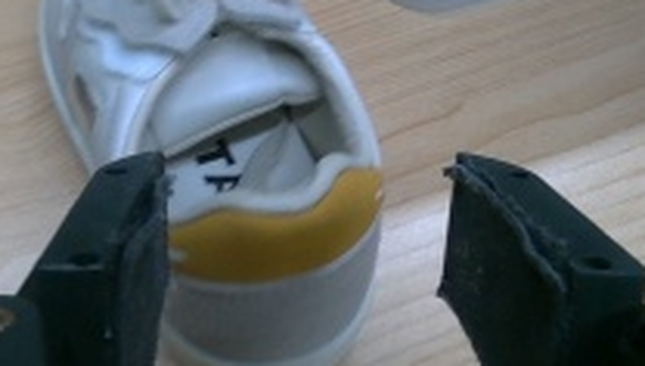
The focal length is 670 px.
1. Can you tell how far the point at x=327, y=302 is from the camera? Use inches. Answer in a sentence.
Looking through the camera, the point at x=327, y=302 is about 5.8 in away.
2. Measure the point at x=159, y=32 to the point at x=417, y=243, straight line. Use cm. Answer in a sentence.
The point at x=417, y=243 lies at a distance from the point at x=159, y=32 of about 10.0 cm.
